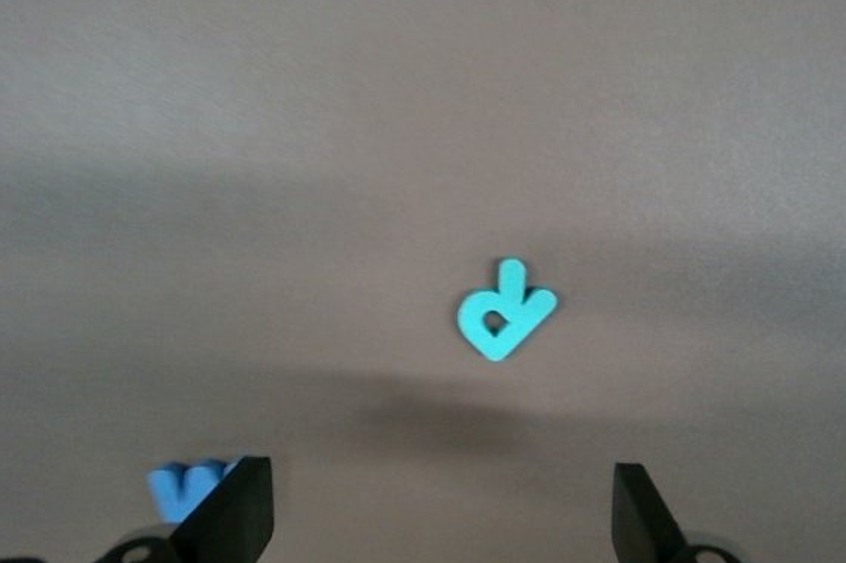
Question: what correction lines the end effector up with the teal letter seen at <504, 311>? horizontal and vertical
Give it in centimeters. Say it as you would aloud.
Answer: right by two centimetres, up by four centimetres

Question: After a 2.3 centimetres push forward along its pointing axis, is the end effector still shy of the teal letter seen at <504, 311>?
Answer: yes

